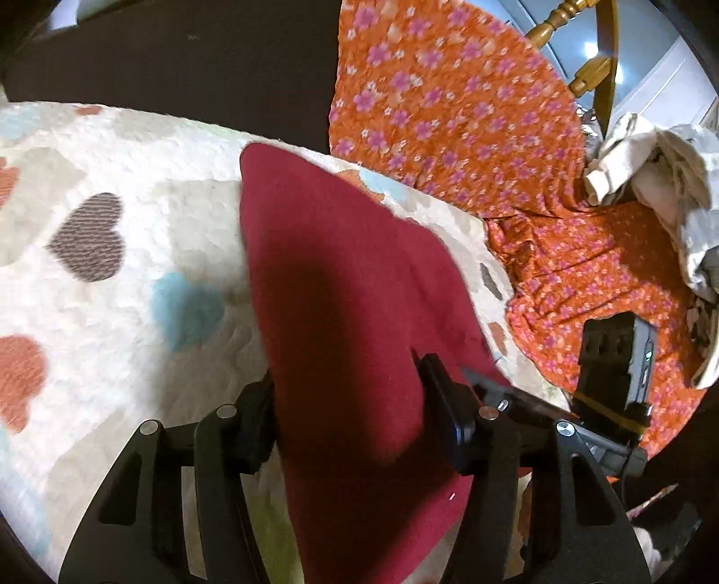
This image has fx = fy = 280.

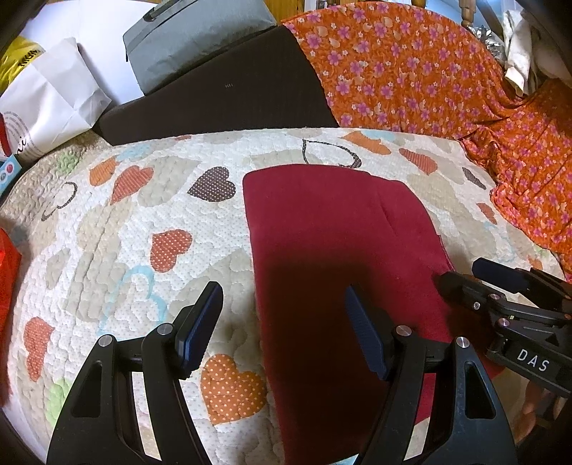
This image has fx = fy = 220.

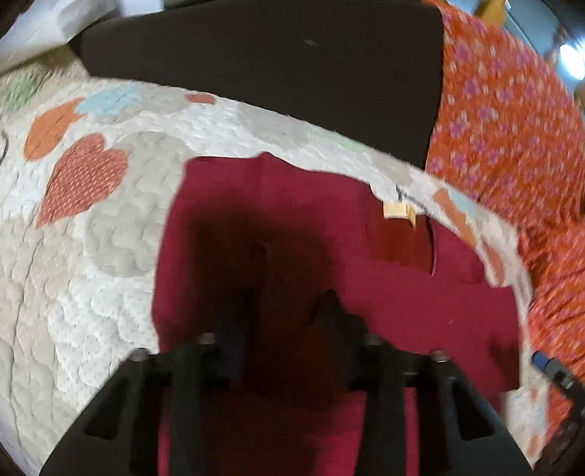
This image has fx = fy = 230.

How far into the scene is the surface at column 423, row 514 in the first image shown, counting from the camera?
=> Approximately 7.9 cm.
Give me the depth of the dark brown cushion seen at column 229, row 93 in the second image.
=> The depth is 40.1 cm.
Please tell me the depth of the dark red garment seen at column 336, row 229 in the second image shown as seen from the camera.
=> It's 17.2 cm away.
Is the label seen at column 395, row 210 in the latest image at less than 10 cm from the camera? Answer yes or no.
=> no
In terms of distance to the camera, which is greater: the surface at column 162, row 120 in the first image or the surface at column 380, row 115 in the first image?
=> My answer is the surface at column 380, row 115 in the first image.
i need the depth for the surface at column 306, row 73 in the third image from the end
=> Approximately 26.3 cm.
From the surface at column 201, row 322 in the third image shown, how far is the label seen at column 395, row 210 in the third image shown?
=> About 19.9 cm, straight-line.
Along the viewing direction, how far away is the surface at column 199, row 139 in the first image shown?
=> Depth: 23.5 cm.
